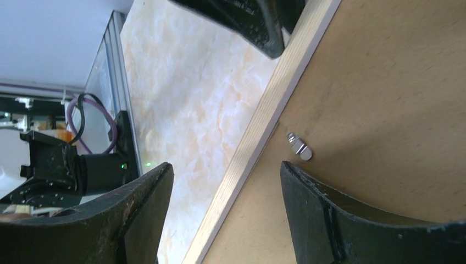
### Quick one: is the plain brown backing board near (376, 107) leftward of the tool tip? True or false?
False

### Is the gripper currently to the right of the small metal clip near (300, 148), so that it must move left? True or false?
False

